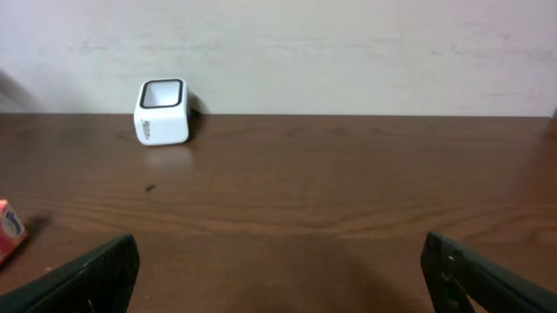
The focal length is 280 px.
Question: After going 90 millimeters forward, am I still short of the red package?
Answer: Yep.

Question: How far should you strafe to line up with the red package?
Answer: Left by 283 millimeters.

